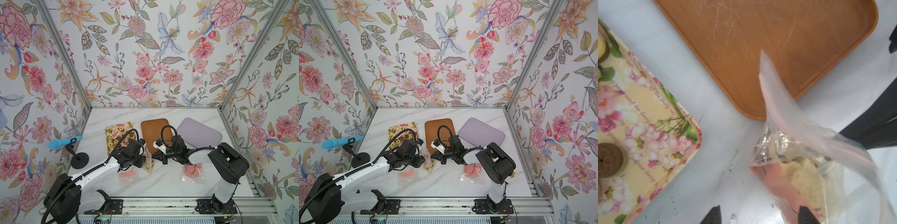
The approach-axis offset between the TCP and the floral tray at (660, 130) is 3.0 in.
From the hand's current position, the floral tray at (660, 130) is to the left.
